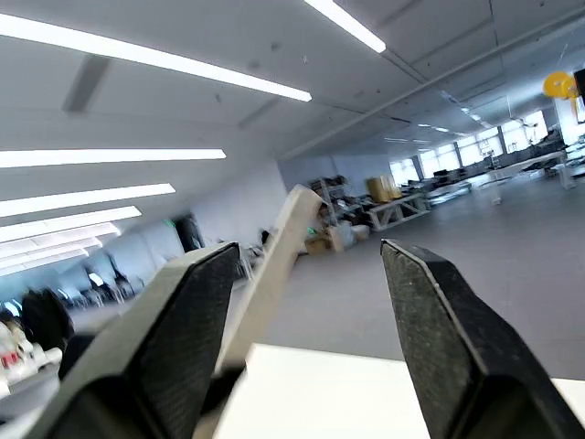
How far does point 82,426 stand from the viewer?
0.161 ft

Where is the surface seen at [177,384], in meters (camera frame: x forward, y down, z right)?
(0.064, 0.035, -0.028)

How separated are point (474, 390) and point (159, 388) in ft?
0.205

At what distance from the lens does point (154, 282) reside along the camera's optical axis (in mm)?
67

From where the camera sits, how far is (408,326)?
7.8 cm

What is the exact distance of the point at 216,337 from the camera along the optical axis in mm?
81

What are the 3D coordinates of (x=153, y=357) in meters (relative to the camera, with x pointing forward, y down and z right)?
(0.057, 0.025, -0.031)

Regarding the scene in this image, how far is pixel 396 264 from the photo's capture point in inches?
3.39

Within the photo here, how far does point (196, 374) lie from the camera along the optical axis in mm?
70

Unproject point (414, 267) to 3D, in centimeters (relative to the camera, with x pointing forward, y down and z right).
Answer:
(7.3, 0.9, 3.0)

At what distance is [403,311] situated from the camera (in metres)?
0.082

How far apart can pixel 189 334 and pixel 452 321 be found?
0.192ft

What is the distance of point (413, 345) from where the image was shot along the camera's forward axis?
7.4 centimetres

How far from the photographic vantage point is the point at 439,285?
64 mm
